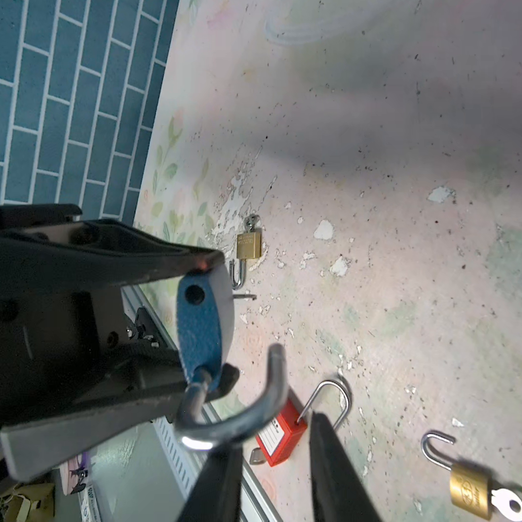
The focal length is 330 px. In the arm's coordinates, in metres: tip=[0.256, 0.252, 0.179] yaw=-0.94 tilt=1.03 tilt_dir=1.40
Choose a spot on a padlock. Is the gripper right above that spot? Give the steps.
Padlock: pixel (472, 494)
Spot straight below the gripper: (471, 368)
Offset right in the image ≈ -0.005 m
Offset up in the image ≈ -0.064 m
Image right, in the arm's axes = (cos(yaw), sin(yaw)) = (cos(-0.94), sin(-0.94)) = (0.590, -0.808)
Image up, in the arm's axes = (-sin(yaw), cos(yaw)) = (0.808, 0.590)
Move = offset right × image right + offset up × image up = -0.005 × (0.590, -0.808) + (-0.064) × (0.808, 0.590) = (-0.055, -0.034) m
New position = tip + move = (0.256, 0.252) + (-0.055, -0.034) = (0.201, 0.218) m
Length of the move = √((-0.055)² + (-0.034)²) = 0.065 m
Lined up (within 0.02 m)? 0.065 ≥ 0.02, so no
